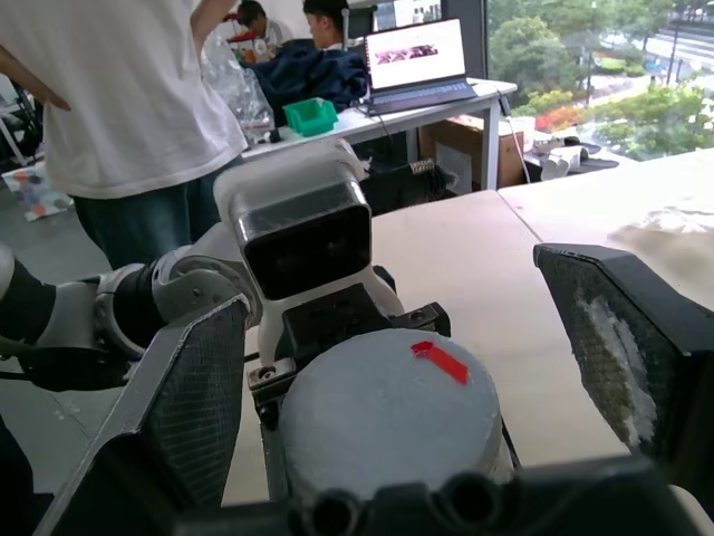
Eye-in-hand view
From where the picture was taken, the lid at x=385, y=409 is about 88 mm away.
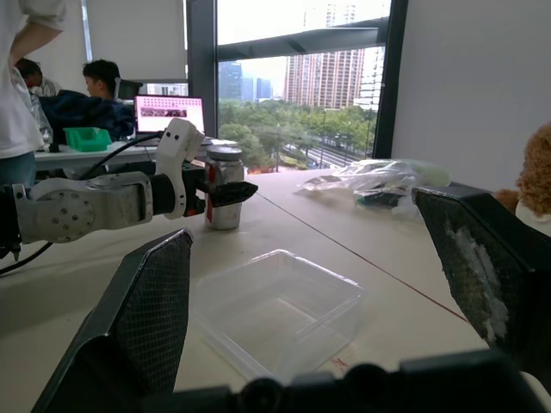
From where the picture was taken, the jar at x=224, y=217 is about 468 mm away.
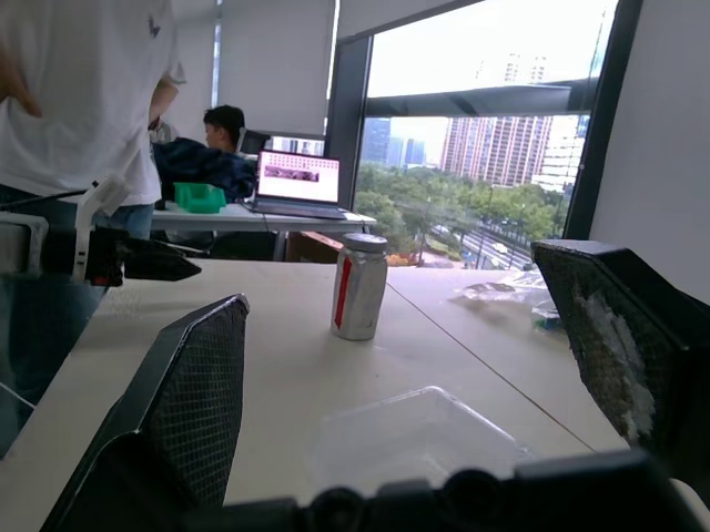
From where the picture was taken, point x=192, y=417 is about 69 mm away.
